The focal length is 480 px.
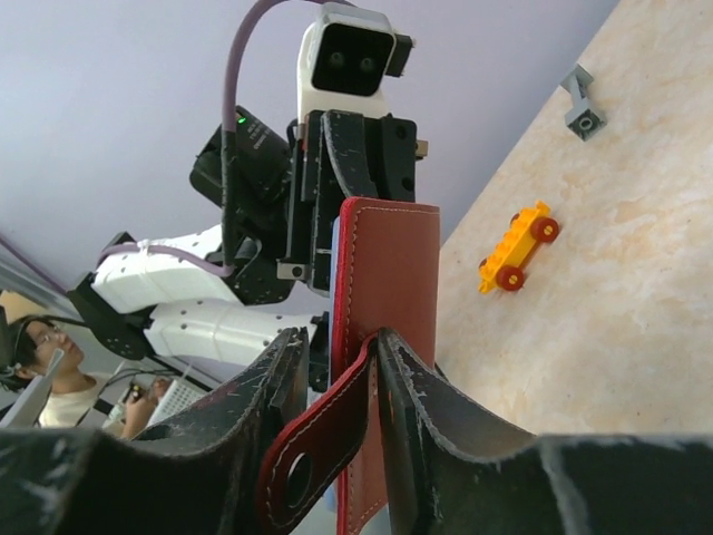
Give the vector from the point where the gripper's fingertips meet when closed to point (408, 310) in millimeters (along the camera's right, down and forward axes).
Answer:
(22, -7, 11)

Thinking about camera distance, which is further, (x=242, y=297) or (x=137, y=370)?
(x=137, y=370)

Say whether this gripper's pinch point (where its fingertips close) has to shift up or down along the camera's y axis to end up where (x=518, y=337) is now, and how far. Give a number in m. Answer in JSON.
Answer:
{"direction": "down", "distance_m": 0.048}

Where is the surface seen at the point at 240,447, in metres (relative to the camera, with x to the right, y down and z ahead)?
(-0.015, 0.024, 0.063)

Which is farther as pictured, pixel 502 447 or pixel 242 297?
pixel 242 297

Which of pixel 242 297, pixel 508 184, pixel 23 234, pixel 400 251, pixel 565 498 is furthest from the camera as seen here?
pixel 23 234

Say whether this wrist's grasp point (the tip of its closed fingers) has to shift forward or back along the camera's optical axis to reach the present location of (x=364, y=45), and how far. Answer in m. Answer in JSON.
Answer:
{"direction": "forward", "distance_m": 0.119}

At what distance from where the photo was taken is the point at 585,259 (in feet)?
1.50

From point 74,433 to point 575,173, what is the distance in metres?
0.60

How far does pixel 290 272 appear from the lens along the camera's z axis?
10.80 inches

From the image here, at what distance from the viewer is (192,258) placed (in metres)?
0.43

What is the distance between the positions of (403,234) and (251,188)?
0.673 ft

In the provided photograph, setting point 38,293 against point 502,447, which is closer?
point 502,447

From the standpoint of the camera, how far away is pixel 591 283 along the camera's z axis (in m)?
0.43

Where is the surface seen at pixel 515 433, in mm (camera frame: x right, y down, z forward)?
(24, 25, 72)

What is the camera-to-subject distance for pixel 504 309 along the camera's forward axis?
52.9 cm

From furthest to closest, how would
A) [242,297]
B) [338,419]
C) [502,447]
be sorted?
[242,297] → [338,419] → [502,447]

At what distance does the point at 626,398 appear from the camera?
0.34 m

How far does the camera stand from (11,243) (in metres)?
0.74

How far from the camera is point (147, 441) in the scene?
63 mm

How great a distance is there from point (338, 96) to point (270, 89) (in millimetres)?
498

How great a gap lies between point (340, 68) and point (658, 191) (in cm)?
31.8

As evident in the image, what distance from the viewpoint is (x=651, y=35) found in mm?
585

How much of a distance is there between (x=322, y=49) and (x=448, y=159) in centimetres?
56.7

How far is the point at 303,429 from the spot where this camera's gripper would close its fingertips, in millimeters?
55

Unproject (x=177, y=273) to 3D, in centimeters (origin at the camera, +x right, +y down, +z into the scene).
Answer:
(-16.6, 0.6, 44.6)

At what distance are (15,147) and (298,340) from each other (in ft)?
2.57
